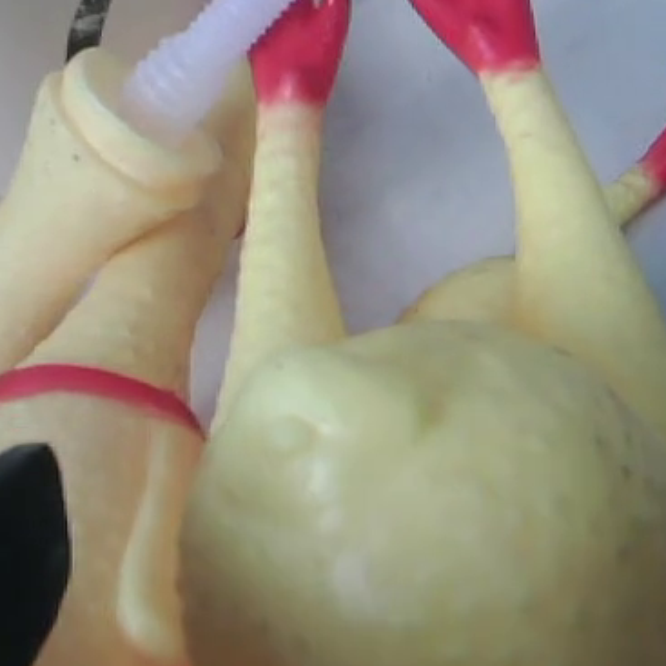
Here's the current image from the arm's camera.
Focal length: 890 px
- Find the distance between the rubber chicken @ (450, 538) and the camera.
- 10.0 cm
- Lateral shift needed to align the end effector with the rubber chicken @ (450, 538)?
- 0.2 cm right
